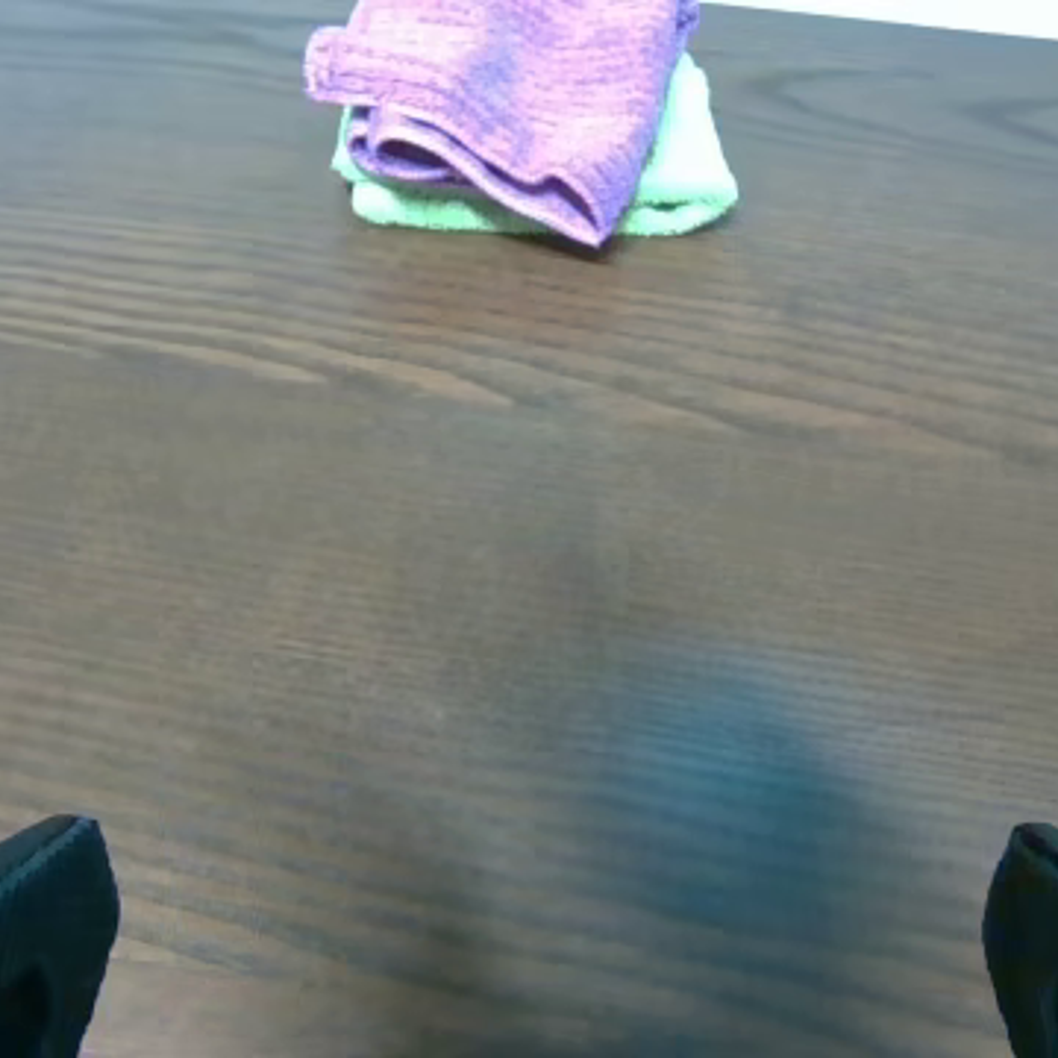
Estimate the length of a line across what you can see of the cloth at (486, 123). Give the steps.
Actual size ≈ 11.3 cm
Opposite edges: (348, 123), (656, 123)
Size in pixels = 656 − 348 = 308 px
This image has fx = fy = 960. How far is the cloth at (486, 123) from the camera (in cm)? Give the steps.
Distance = focal length × actual size / size in pixels = 960 × 11.3 / 308 = 35.2 cm
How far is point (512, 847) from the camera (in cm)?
21.6
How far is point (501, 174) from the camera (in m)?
0.335
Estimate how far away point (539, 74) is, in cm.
36.9
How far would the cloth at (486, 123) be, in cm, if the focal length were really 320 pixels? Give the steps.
Distance = focal length × actual size / size in pixels = 320 × 11.3 / 308 = 11.7 cm
